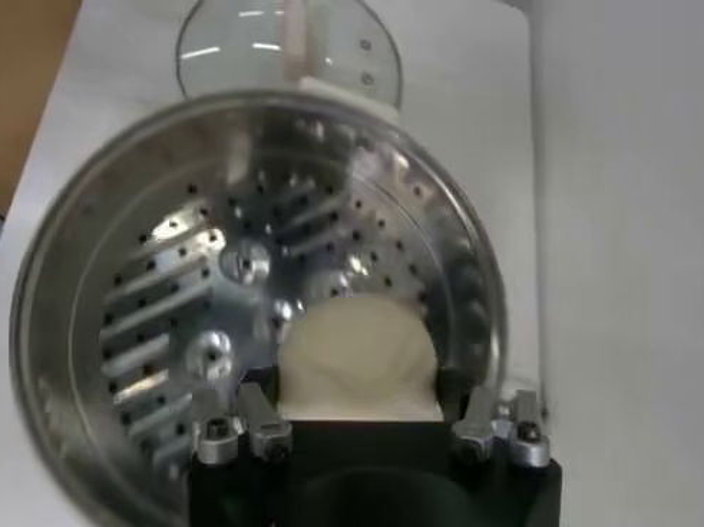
<question>The spot at (499,186) vs the spot at (367,171), which is nearer the lens? Reply in plain English.</question>
<answer>Between the spot at (499,186) and the spot at (367,171), the one closer to the camera is the spot at (367,171).</answer>
<question>Let me know the depth of the spot at (224,98). I need it in centimetres. Round it. Reply in plain English.</question>
<answer>In this image, the depth of the spot at (224,98) is roughly 32 centimetres.</answer>
<question>How far from the camera would you say the spot at (331,36) is, in centimetres? Round it. Reply in plain English.</question>
<answer>The spot at (331,36) sits 63 centimetres from the camera.</answer>
<question>For the spot at (101,473) and the spot at (463,499), which is farther from the camera? Reply in plain English.</question>
<answer>As for the spot at (101,473) and the spot at (463,499), the farther away is the spot at (101,473).</answer>
<question>Estimate how far from the lens the spot at (91,501) is. I need it in centimetres. Round it. Reply in plain English.</question>
<answer>The spot at (91,501) lies at roughly 23 centimetres from the camera.</answer>
<question>Distance, the spot at (463,499) to the spot at (91,501), in centimetres? Round it. Reply in plain English.</question>
<answer>A straight line from the spot at (463,499) to the spot at (91,501) would be 20 centimetres long.</answer>
